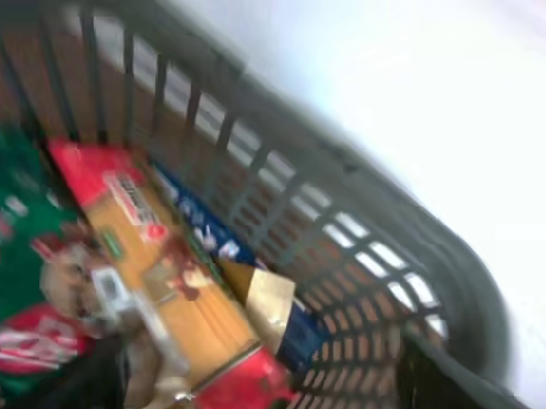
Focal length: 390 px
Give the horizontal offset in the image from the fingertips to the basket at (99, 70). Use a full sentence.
The off-center distance of the basket at (99, 70) from the gripper centerline is 15.3 centimeters left.

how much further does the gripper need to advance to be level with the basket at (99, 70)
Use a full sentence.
The fingertips would draw level with the basket at (99, 70) after a forward move of 29.9 centimeters.

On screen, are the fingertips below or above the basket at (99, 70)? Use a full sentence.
In the camera image, the fingertips are below the basket at (99, 70).

